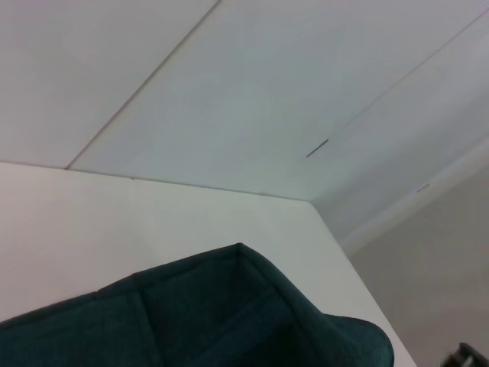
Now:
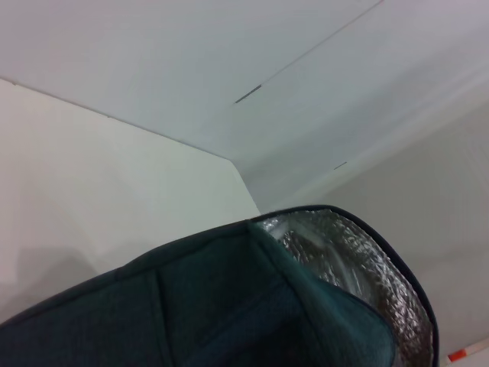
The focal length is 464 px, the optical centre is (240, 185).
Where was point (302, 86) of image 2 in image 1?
[364, 133]
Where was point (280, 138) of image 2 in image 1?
[352, 176]
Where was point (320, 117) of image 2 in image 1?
[388, 153]
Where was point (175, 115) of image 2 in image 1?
[254, 175]
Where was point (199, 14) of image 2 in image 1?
[265, 106]
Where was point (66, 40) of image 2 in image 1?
[167, 144]
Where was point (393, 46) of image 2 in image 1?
[449, 86]
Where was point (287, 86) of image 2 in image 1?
[351, 137]
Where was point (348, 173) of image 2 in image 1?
[430, 194]
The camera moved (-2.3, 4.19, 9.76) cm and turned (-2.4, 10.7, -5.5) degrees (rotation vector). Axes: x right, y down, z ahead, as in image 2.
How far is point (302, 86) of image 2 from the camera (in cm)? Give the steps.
Match in image 1: (364, 133)
Lens distortion: small
With the camera's turn undone = (364, 133) rotated by (2.4, -10.7, 5.5) degrees = (280, 123)
Disparity in y = 123 - 86 = 37 px
Pixels from centre = 123 - 185 = -62 px
Depth = (focal length · move down - pixels from centre · move ahead) / disparity = (464 · 4.19 - (-62) · 9.76) / 37 = (1944.16 - (-605.12)) / 37 = 2549.28 / 37 = 68.9 cm
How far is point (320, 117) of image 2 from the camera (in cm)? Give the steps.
Match in image 1: (388, 153)
Lens distortion: small
With the camera's turn undone = (388, 153) rotated by (2.4, -10.7, 5.5) degrees = (300, 145)
Disparity in y = 145 - 117 = 28 px
Pixels from centre = 145 - 185 = -40 px
Depth = (focal length · move down - pixels from centre · move ahead) / disparity = (464 · 4.19 - (-40) · 9.76) / 28 = (1944.16 - (-390.4)) / 28 = 2334.56 / 28 = 83.4 cm
